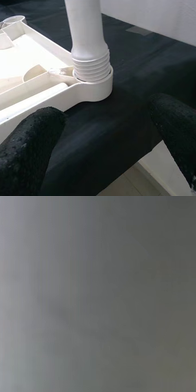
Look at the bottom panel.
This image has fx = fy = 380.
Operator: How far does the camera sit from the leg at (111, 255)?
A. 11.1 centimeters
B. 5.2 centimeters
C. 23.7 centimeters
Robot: B
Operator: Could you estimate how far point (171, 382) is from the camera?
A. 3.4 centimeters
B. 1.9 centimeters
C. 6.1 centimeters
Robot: C
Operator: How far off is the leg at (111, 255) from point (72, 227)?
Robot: 0.7 centimeters
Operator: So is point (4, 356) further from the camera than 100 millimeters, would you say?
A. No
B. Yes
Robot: A
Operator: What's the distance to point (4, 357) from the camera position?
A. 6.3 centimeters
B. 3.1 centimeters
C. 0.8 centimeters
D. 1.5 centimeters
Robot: A
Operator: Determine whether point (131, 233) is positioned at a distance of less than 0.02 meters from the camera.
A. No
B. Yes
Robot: A
